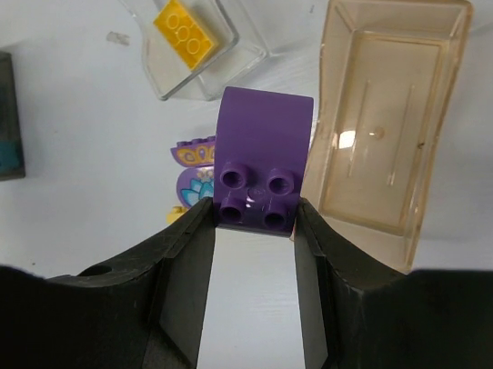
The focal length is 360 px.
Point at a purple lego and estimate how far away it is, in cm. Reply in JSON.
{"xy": [263, 132], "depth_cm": 12.4}
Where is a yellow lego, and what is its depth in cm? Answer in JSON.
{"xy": [192, 43], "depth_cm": 30.2}
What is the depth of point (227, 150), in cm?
12.6
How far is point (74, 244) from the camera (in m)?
0.410
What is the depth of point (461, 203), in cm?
25.6
